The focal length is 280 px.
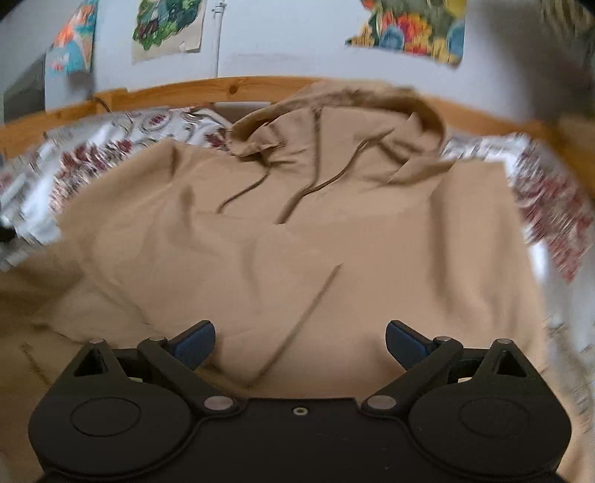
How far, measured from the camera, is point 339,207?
30.6 cm

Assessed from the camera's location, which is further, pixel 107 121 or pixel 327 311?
pixel 107 121

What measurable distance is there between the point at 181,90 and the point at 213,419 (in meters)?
0.66

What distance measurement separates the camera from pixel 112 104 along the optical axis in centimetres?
53.5

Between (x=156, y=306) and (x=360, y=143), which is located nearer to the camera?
(x=156, y=306)

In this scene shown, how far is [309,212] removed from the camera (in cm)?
30.4

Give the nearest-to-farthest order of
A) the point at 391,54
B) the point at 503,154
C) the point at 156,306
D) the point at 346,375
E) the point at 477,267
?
the point at 346,375 < the point at 477,267 < the point at 156,306 < the point at 503,154 < the point at 391,54

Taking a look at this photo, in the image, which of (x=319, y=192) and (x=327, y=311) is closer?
(x=327, y=311)

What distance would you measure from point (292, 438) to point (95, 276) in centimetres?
28.7

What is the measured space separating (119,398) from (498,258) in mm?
252

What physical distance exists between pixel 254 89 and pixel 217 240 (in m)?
0.36

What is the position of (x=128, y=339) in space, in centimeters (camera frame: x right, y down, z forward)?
(-13.9, 6.7, 18.6)

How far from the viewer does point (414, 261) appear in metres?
0.24

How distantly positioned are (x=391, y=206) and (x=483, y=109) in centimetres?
36.9

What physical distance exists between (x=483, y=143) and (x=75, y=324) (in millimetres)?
554

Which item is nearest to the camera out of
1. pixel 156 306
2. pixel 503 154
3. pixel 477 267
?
pixel 477 267

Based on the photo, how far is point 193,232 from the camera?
11.58 inches

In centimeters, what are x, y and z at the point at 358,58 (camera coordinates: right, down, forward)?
(11.4, -39.3, 43.9)

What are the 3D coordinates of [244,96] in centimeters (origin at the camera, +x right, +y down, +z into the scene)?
(-11.3, -31.9, 47.8)

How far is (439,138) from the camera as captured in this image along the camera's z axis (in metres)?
0.31

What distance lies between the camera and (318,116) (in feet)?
1.14

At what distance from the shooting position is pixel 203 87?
48.7cm

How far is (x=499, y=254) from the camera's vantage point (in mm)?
192
